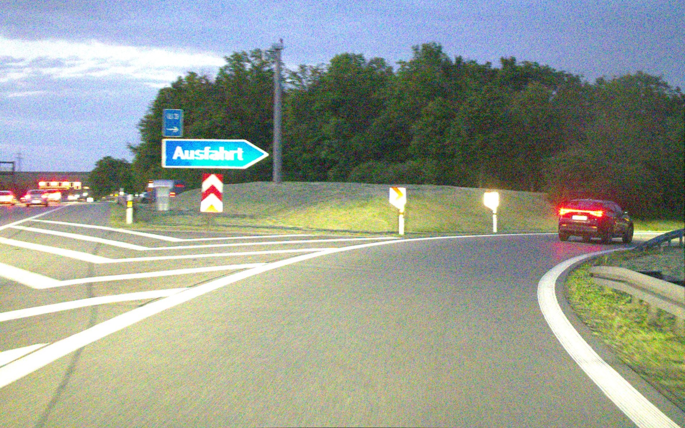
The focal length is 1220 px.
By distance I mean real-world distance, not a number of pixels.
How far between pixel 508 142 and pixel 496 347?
60936 millimetres

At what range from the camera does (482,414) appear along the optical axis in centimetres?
842

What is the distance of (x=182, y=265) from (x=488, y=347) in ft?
32.3

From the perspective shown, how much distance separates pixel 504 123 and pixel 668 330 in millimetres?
59651

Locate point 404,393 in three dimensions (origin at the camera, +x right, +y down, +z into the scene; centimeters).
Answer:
(48, 137, 917)

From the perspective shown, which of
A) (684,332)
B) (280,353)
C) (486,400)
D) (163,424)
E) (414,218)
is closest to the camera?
(163,424)

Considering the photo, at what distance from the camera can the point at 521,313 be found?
1586 centimetres

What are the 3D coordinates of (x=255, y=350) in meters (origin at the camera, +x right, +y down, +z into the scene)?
(-0.77, 1.27, 11.06)

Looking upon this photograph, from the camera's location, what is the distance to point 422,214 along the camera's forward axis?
47859 mm

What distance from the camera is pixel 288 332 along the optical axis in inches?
493

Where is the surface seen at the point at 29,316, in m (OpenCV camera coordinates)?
(-3.34, 1.14, 13.16)

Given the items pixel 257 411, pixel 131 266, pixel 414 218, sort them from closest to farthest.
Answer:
pixel 257 411 < pixel 131 266 < pixel 414 218

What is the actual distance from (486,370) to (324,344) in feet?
6.04

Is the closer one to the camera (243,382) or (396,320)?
(243,382)

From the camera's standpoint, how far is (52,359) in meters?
10.1

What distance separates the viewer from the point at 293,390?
30.0 feet

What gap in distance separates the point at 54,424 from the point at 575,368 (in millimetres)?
5107

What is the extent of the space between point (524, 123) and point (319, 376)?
211ft

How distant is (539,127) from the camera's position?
73759mm

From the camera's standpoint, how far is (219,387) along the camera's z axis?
29.9 feet

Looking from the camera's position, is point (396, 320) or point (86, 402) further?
point (396, 320)

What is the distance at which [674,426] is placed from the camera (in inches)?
329

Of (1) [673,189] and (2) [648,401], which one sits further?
(1) [673,189]
